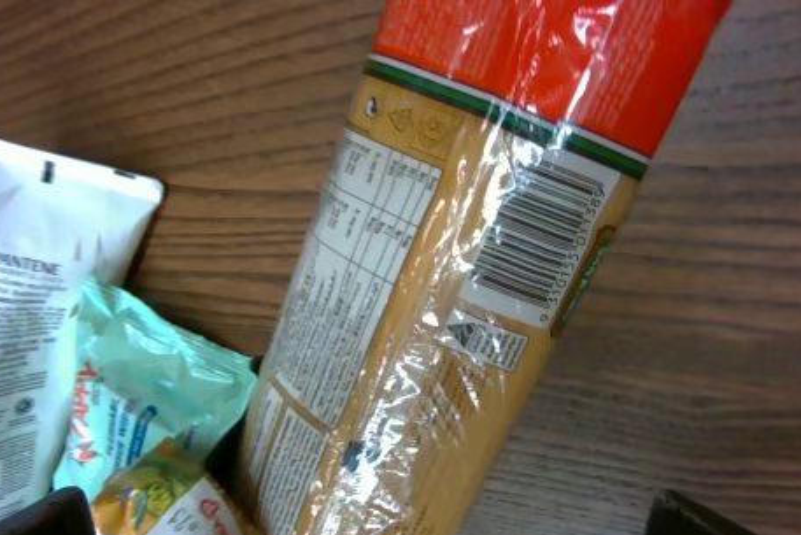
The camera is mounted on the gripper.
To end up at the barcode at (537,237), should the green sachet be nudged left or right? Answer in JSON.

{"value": "right"}

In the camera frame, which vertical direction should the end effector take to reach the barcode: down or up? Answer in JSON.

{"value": "up"}

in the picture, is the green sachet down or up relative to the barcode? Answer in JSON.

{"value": "down"}

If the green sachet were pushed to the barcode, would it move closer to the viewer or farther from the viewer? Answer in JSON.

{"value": "closer"}

